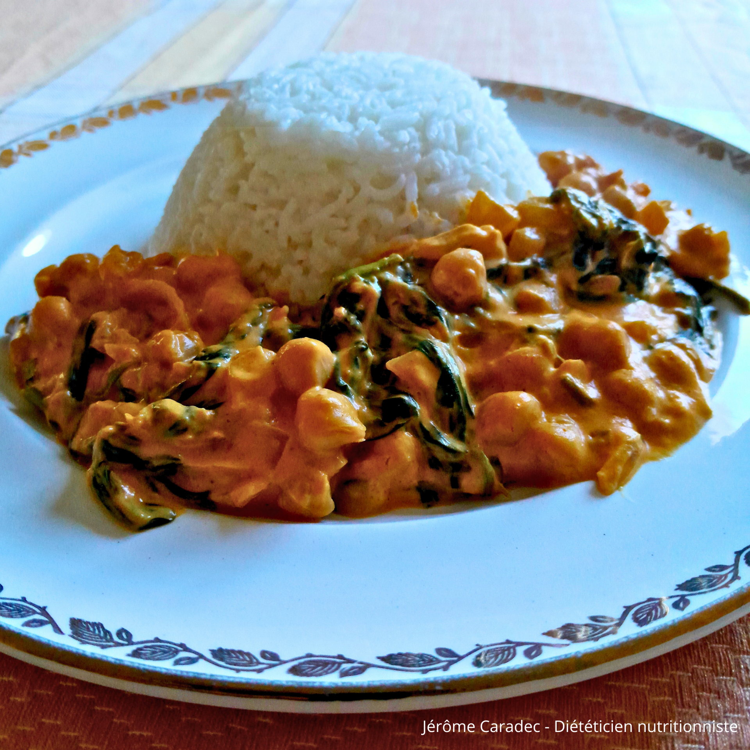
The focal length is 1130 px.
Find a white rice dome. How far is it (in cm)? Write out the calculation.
Location: (341, 166)
Endpoints: (161, 220), (509, 122)
Apparent size = √((509 - 161)² + (220 - 122)²) = 362 px
Physical size ≈ 9.5 cm
Depth = focal length · physical size / apparent size = 1130 · 9.5 / 362 = 29.7 cm
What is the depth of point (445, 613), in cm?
20.4
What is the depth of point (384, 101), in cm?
30.4
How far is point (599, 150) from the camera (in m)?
0.349
